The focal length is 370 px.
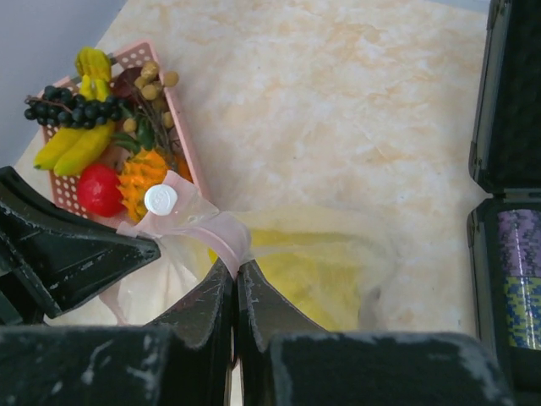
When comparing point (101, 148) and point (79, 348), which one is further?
point (101, 148)

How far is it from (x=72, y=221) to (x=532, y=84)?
17.36 inches

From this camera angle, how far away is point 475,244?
0.420 m

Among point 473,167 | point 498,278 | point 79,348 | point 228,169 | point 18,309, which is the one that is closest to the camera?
point 79,348

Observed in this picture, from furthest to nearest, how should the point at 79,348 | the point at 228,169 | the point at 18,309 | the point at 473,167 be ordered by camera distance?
1. the point at 228,169
2. the point at 473,167
3. the point at 18,309
4. the point at 79,348

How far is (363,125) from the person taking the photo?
51.8 cm

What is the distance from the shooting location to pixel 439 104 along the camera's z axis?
505 millimetres

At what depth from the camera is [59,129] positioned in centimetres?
52.3

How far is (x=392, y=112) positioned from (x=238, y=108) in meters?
0.224

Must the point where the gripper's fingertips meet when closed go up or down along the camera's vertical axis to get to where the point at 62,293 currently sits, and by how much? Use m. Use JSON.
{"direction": "down", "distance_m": 0.042}

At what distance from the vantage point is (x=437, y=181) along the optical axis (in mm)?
477

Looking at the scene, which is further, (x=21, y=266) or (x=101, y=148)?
(x=101, y=148)

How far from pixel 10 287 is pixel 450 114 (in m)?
0.518

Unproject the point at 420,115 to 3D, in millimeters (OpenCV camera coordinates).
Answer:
(201, -118, 506)

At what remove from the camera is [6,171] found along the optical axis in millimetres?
230

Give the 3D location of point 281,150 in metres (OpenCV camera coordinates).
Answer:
(0.014, -0.076, 0.533)

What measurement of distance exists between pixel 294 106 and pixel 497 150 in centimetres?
26.8

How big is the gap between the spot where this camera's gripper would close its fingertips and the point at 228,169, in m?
0.402

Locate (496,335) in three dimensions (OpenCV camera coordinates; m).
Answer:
(0.224, 0.132, 0.374)

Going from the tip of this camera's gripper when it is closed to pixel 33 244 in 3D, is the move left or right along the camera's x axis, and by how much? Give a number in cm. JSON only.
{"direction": "left", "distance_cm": 14.1}

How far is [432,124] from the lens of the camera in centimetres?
49.9

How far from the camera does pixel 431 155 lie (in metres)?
0.489

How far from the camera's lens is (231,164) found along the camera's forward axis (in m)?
0.542

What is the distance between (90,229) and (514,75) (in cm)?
41.5

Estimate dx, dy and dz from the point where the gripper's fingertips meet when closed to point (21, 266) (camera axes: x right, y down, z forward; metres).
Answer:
(-0.146, 0.019, 0.074)

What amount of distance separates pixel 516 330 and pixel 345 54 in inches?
16.30

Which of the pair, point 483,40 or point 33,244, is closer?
point 33,244
